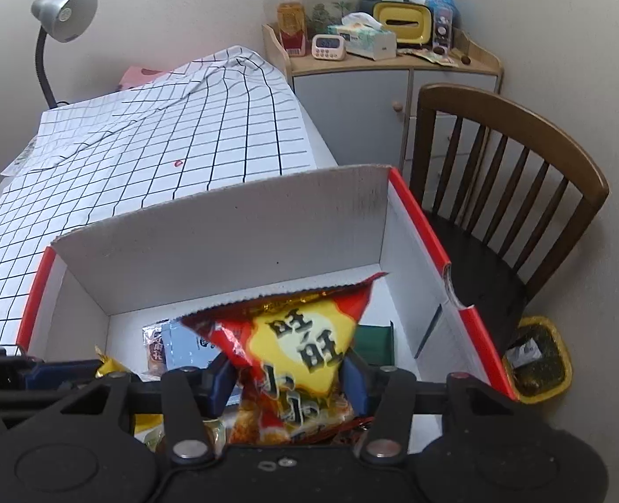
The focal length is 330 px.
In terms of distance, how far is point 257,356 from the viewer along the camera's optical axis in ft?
0.37

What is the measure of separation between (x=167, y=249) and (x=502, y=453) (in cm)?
24.9

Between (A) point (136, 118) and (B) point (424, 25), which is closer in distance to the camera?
(A) point (136, 118)

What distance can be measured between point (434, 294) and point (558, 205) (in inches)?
22.29

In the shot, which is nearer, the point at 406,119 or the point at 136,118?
the point at 136,118

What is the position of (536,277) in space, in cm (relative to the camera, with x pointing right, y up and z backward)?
(51.9, -4.6, -61.4)

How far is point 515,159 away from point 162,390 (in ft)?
2.55

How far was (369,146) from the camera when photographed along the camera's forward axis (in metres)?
0.82

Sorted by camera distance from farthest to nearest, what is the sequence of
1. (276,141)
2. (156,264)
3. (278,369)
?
(276,141), (156,264), (278,369)

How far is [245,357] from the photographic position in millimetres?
112

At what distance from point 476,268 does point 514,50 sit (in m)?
0.61

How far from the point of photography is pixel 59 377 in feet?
0.40

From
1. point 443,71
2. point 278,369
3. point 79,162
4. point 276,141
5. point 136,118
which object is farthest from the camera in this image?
point 443,71

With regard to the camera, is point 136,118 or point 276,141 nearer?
point 276,141

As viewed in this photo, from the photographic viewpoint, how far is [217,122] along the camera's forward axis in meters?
0.54

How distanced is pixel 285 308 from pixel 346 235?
0.502 feet

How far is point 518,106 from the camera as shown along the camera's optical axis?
0.51 m

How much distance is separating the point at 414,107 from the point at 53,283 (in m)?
0.83

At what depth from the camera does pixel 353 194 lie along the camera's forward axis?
0.24 metres

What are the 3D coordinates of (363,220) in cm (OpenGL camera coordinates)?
(4.3, 2.5, -25.9)

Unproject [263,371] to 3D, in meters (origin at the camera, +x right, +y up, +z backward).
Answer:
(-0.016, -0.043, -0.110)

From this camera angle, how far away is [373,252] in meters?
0.29

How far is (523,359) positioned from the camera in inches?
29.37
